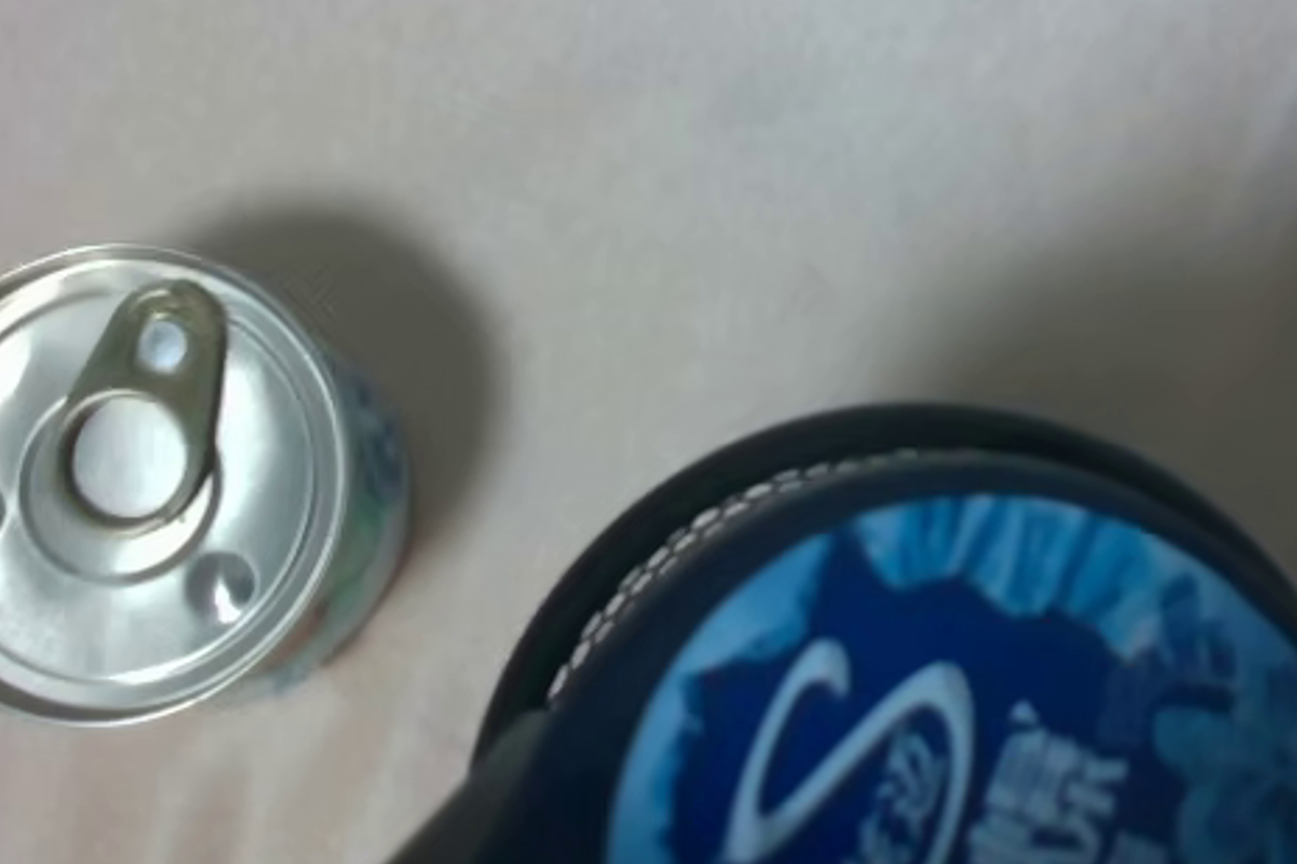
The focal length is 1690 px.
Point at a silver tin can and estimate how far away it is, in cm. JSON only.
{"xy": [191, 476], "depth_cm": 23.7}
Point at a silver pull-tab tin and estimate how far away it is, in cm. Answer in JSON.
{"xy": [141, 412], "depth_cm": 24.0}
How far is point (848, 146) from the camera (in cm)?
27.9
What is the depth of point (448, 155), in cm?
28.1
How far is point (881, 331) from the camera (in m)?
0.274
